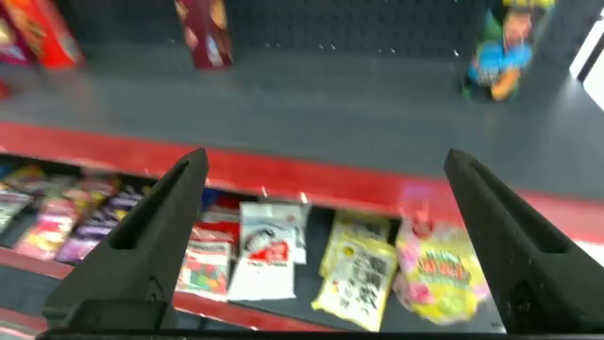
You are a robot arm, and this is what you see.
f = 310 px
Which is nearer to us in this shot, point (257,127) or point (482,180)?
Point (482,180)
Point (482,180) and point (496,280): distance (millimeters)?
About 31 millimeters
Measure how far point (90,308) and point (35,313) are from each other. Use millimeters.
About 1380 millimeters
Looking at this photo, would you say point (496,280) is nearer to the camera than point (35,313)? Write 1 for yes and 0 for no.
1
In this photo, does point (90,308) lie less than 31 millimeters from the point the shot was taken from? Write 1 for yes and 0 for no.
0
